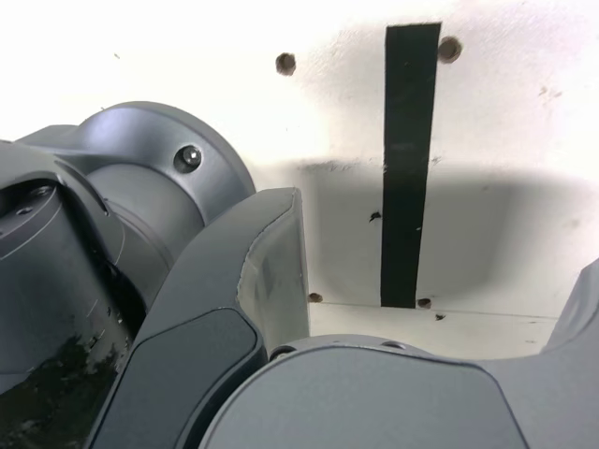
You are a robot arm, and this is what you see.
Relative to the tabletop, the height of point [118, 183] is 4.0 cm.
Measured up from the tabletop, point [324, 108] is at 0.0 cm.
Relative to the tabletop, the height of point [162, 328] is 11.9 cm.
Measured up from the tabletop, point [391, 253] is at 0.0 cm.
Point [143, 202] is 4.4 cm above the tabletop.
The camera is 16.1 cm above the tabletop.
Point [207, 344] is 12.1 cm above the tabletop.
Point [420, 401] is 13.0 cm above the tabletop.
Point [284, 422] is 13.5 cm above the tabletop.
